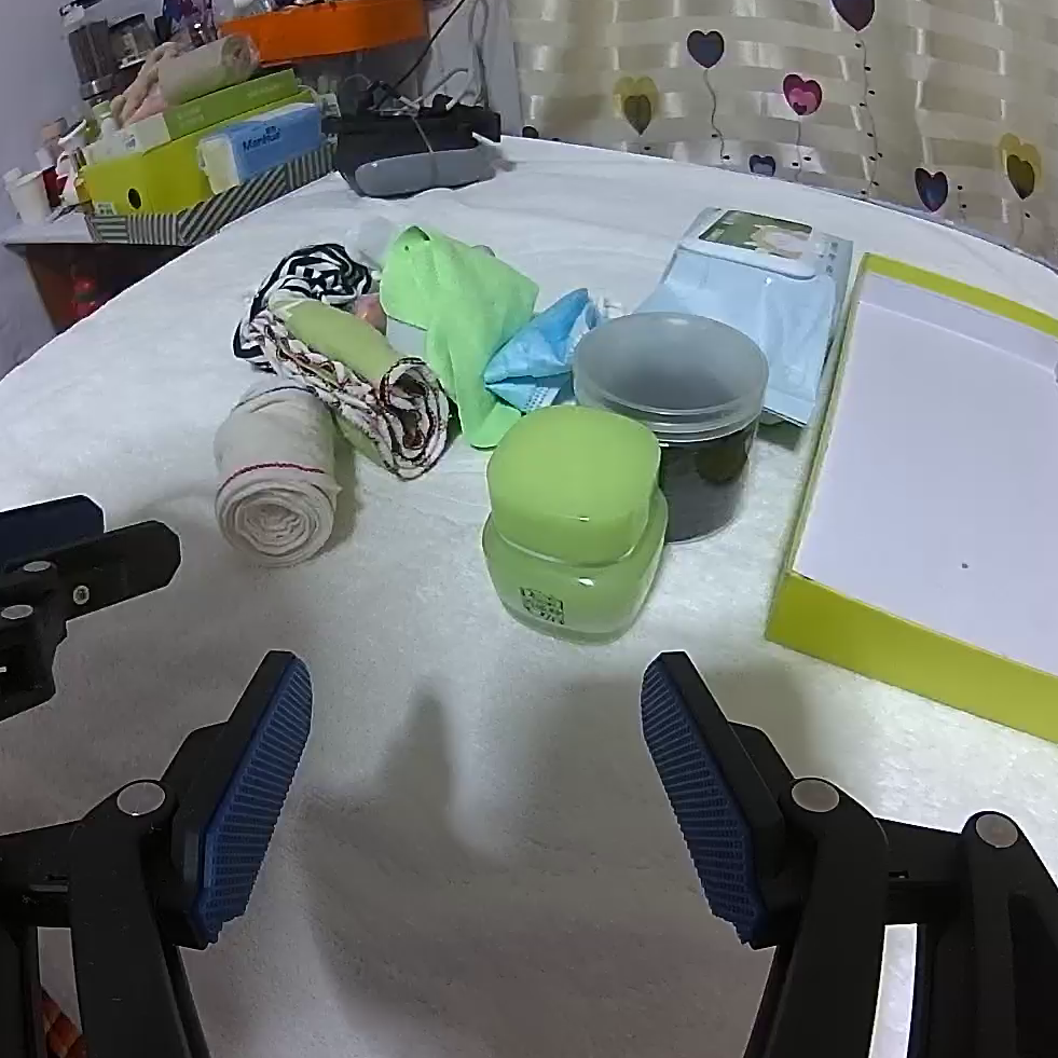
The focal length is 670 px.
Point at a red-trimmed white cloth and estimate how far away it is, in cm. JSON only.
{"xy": [273, 449], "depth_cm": 23.3}
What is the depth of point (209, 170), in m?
0.62
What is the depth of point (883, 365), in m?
0.30
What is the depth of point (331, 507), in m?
0.24
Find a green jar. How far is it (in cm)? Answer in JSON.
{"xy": [573, 536], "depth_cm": 17.7}
